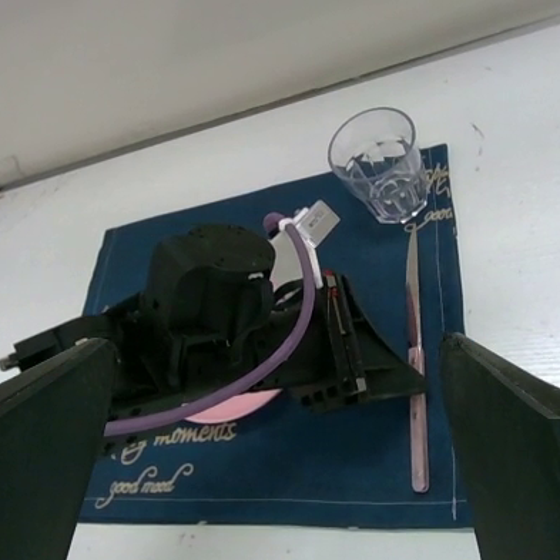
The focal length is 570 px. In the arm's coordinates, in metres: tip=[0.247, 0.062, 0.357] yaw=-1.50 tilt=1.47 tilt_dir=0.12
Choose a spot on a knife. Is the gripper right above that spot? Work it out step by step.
Knife: at (413, 312)
Where the gripper would land: (493, 535)
Offset right in the image: about -0.033 m
Offset up in the image: about 0.187 m
Image right, in the arm's axes = (cos(yaw), sin(yaw)) = (cos(-1.50), sin(-1.50)) = (0.071, -0.997)
Image up, in the arm's axes = (-sin(yaw), cos(yaw)) = (0.997, 0.071)
Move = offset right * image right + offset up * image up = -0.033 * (0.071, -0.997) + 0.187 * (0.997, 0.071) = (0.184, 0.046) m
Goal = tip + move = (0.247, 0.062) + (0.184, 0.046) = (0.431, 0.108) m
Length of the move = sqrt(0.184^2 + 0.046^2) = 0.190 m
Lined up (within 0.02 m)? 0.190 >= 0.02, so no
